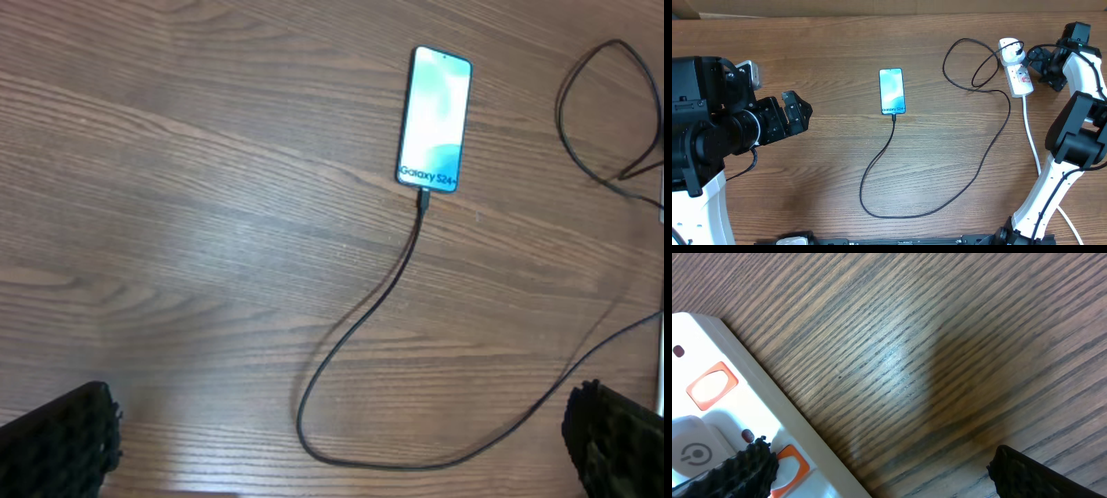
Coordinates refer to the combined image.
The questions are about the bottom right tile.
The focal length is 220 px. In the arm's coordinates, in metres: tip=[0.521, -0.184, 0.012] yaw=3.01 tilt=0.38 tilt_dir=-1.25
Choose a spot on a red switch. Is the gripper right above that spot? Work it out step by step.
Red switch: pixel (710, 385)
Where the gripper would land: (894, 438)
Gap right in the image ≈ -0.089 m
Gap up in the image ≈ 0.028 m
Image right, in the arm's axes = (cos(yaw), sin(yaw)) = (cos(3.01), sin(3.01)) = (-0.991, 0.131)
Image up, in the arm's axes = (-sin(yaw), cos(yaw)) = (-0.131, -0.991)
Move = gap right × image right + gap up × image up = -0.089 × (-0.991, 0.131) + 0.028 × (-0.131, -0.991) = (0.085, -0.039) m
New position = tip + move = (0.521, -0.184) + (0.085, -0.039) = (0.606, -0.223) m
Distance to move = √(0.085² + (-0.039)²) = 0.094 m
Lined up (within 0.02 m)? 0.094 ≥ 0.02, so no
